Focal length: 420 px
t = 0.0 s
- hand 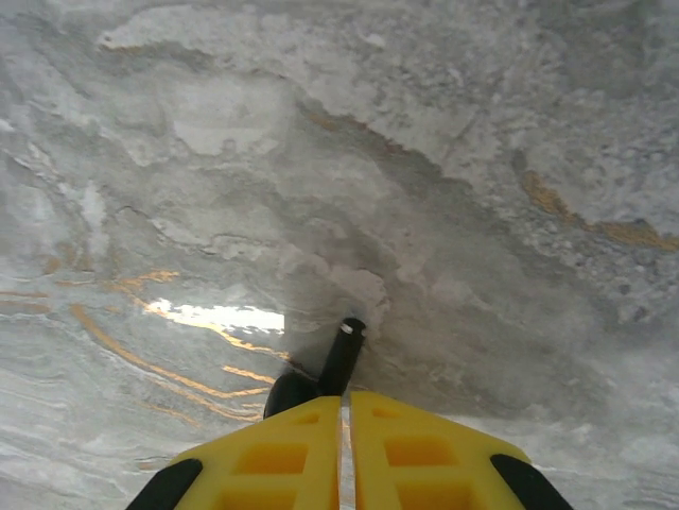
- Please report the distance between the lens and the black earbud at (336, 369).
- Approx. 9.4 centimeters.
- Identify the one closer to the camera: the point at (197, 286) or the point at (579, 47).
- The point at (579, 47).
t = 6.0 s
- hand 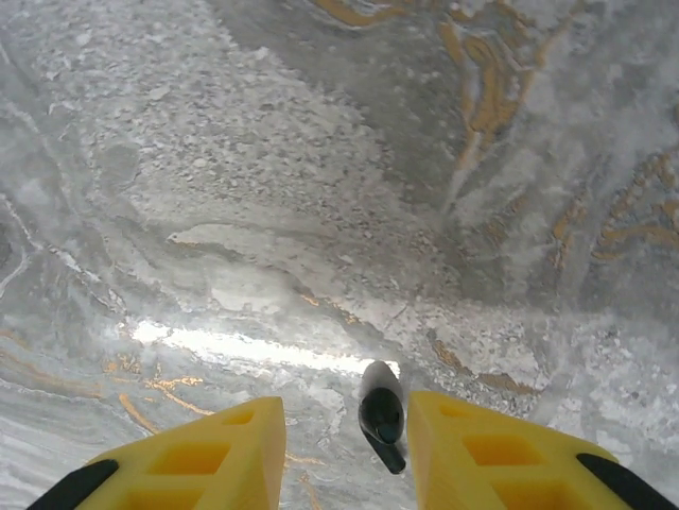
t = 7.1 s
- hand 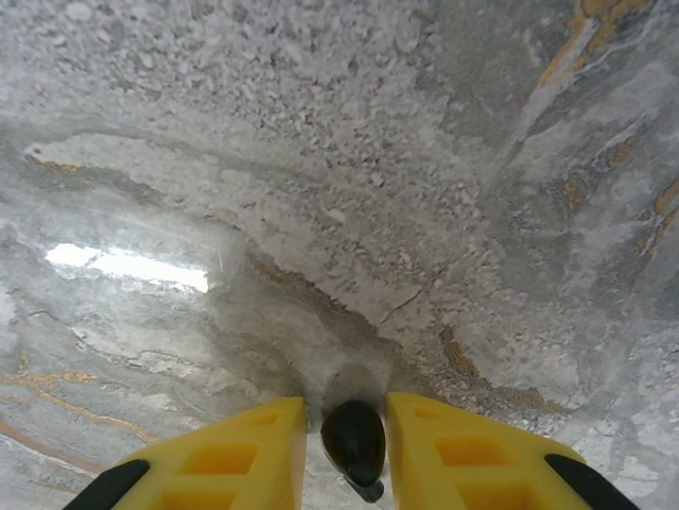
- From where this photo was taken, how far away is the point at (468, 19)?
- Approx. 6.0 centimeters.
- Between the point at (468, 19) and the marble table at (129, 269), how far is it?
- Approx. 7.1 centimeters.
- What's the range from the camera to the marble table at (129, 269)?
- Approx. 7.7 centimeters.
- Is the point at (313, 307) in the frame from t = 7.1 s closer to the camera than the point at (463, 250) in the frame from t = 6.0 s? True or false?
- True.
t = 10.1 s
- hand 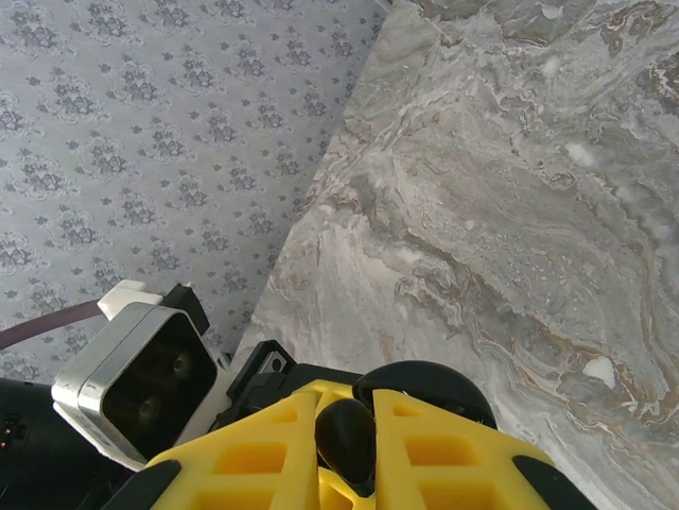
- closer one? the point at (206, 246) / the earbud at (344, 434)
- The earbud at (344, 434).
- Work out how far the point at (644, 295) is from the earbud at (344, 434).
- Approx. 28.5 centimeters.
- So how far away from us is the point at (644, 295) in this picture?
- Approx. 28.1 centimeters.
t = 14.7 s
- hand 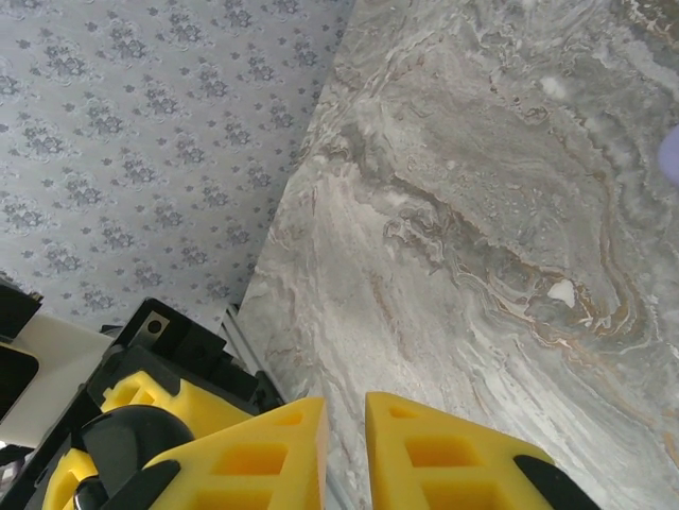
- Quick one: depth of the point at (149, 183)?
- Approx. 67.7 centimeters.
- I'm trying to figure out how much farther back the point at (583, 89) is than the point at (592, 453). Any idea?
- Approx. 6.2 centimeters.
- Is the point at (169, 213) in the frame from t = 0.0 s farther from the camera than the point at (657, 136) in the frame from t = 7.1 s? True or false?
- True.
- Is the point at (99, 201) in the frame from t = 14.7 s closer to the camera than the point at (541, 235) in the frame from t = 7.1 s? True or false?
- False.
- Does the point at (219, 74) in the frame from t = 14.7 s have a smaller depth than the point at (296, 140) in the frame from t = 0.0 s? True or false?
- False.
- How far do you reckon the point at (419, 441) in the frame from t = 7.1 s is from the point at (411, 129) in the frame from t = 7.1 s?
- Approx. 5.1 centimeters.
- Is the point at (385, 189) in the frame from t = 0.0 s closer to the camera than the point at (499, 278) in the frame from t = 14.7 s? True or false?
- True.
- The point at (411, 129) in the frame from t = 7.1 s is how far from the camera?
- Approx. 6.7 centimeters.
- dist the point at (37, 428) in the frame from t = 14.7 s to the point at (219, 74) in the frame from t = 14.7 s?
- Approx. 63.2 centimeters.
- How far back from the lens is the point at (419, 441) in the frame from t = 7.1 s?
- Approx. 6.8 centimeters.
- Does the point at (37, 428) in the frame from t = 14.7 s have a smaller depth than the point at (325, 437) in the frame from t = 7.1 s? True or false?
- False.
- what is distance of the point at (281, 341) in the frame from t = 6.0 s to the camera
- Approx. 12.8 centimeters.
